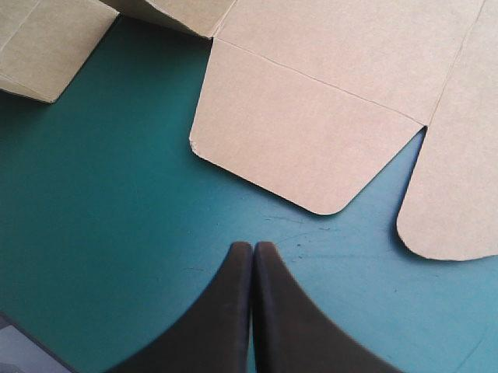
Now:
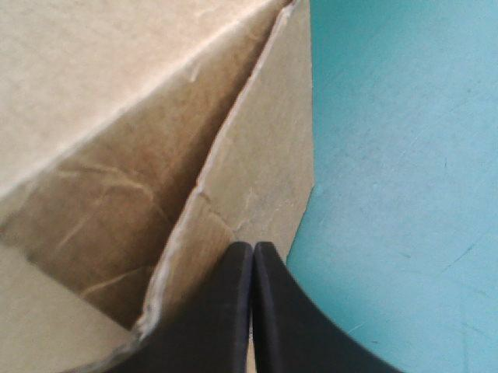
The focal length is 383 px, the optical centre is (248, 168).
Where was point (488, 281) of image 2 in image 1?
[479, 63]
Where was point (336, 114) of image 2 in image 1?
out of view
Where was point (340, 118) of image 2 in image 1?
out of view
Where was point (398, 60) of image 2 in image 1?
out of view
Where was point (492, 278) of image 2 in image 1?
[482, 61]
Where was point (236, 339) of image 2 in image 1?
on the gripper
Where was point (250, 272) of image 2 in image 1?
on the gripper
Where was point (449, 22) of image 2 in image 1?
out of view
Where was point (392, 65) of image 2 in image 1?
out of view
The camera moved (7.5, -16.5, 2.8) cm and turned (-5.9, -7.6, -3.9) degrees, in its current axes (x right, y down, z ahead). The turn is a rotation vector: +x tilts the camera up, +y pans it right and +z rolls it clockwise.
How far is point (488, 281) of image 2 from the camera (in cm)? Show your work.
Match in image 1: (479, 63)
Lens distortion: small
Corrected for the turn = (479, 63) rotated by (5.9, 7.6, 3.9) degrees = (574, 26)
Parallax in y = 26 - 281 = -255 px
Pixels from centre = 26 - 168 = -142 px
Depth = (focal length * move down - pixels from centre * move ahead) / parallax = (383 * (-16.5) - (-142) * 2.8) / (-255) = (-6319.5 - (-397.6)) / (-255) = -5921.9 / (-255) = 23.2 cm
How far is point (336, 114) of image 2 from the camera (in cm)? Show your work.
Match in image 1: out of view, so can't triangulate
Depth by eye ~ 28.1 cm
